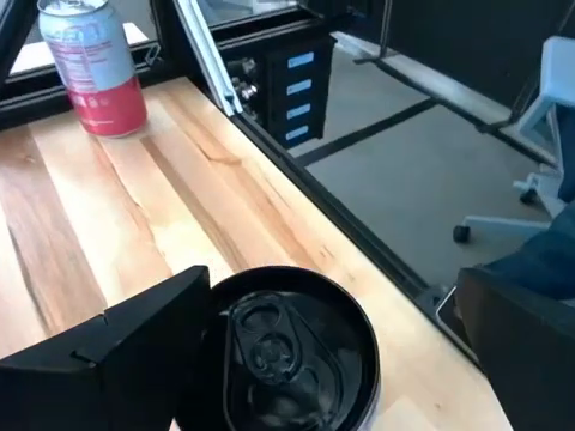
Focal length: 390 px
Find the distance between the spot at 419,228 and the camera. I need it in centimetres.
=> About 136.9 cm.
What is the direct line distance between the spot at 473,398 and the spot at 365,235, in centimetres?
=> About 14.1 cm.
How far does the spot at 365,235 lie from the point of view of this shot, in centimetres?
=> About 32.5 cm.
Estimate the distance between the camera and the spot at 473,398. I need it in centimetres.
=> About 24.0 cm.
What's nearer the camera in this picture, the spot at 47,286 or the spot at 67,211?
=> The spot at 47,286.
